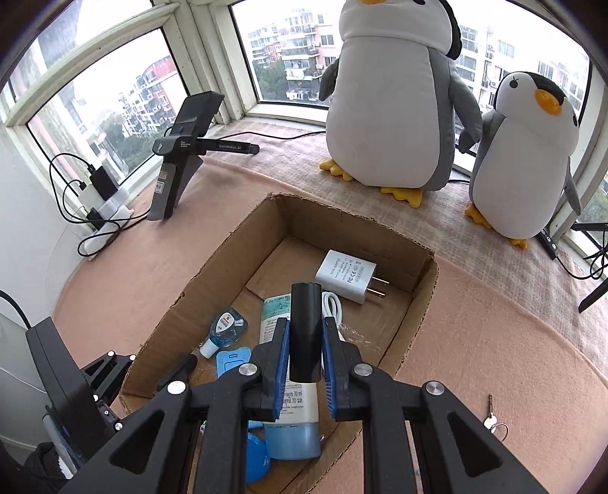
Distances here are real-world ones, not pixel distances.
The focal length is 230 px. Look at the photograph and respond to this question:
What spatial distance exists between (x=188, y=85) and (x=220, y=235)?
0.435m

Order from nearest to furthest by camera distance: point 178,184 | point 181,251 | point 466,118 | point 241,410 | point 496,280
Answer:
point 241,410 < point 466,118 < point 496,280 < point 181,251 < point 178,184

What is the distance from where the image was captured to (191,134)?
275 millimetres

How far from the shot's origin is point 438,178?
24.2cm

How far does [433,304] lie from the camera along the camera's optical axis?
0.204 meters

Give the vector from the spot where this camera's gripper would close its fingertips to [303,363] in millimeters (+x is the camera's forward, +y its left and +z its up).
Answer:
(-25, 2, -10)

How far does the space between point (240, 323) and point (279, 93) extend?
0.499 metres

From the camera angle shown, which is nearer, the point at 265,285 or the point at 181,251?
the point at 265,285

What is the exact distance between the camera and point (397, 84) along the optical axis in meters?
0.171

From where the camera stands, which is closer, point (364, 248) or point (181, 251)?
point (364, 248)

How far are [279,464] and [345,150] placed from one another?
34.7 centimetres

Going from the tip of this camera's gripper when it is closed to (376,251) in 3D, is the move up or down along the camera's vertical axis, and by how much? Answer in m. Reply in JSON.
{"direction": "up", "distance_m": 0.048}

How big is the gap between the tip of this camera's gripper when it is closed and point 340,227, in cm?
11.0

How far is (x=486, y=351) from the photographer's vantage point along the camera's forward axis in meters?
0.167

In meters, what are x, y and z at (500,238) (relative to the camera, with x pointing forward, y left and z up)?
(0.226, -0.254, 0.033)

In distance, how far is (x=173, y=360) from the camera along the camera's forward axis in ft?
0.627

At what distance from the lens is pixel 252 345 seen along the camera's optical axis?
209mm

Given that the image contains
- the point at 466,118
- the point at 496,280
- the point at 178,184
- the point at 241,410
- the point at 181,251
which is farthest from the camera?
the point at 178,184

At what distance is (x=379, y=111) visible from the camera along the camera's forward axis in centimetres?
20.5

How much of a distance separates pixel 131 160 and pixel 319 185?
0.454 m

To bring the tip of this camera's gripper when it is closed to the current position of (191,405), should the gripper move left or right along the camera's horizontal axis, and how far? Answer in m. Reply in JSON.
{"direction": "left", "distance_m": 0.038}

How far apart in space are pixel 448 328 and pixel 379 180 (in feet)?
0.637

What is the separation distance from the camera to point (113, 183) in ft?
1.059

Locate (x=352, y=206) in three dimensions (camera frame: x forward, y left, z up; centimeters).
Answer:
(28.4, -6.0, 7.2)

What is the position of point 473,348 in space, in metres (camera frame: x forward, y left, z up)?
(0.173, -0.162, -0.081)

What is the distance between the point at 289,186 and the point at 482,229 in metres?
0.269

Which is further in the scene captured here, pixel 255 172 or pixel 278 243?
pixel 255 172
